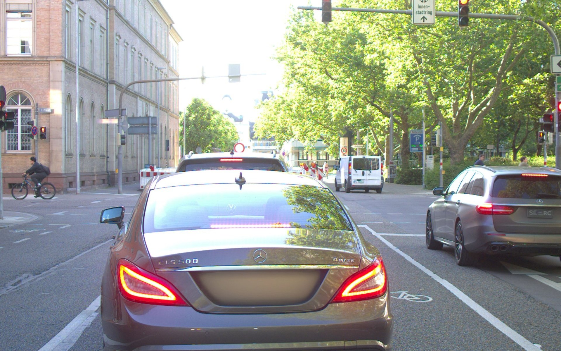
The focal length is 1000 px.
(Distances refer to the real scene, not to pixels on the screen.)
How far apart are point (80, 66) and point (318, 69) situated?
2933 cm

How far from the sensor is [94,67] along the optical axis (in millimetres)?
49864

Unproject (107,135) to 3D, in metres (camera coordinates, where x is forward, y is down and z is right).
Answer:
(53.68, -1.96, -9.21)

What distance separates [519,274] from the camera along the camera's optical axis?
1387cm

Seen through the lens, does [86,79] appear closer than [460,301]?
No

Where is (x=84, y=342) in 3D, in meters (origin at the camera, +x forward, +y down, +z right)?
(8.56, 1.44, -1.66)

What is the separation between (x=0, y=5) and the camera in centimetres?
4427

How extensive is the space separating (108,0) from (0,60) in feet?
34.9

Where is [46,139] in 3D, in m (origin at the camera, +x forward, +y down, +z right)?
(44.13, -1.40, -10.24)

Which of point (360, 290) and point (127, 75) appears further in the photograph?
point (127, 75)

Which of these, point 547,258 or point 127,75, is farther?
point 127,75

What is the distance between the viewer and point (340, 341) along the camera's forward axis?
5.64 m

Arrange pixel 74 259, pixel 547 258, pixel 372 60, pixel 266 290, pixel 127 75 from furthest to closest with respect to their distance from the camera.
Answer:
pixel 372 60 → pixel 127 75 → pixel 74 259 → pixel 547 258 → pixel 266 290

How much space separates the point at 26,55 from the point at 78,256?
30.1 metres

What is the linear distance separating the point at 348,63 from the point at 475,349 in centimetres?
5951

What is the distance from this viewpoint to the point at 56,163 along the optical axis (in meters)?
41.2

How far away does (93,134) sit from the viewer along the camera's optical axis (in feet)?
164

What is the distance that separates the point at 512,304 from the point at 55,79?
36177 mm

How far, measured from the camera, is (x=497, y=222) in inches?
538

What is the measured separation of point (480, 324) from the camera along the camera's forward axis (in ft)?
31.2

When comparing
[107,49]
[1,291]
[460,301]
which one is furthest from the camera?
[107,49]

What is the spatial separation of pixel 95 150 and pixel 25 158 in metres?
6.31

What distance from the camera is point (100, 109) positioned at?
52.7 m
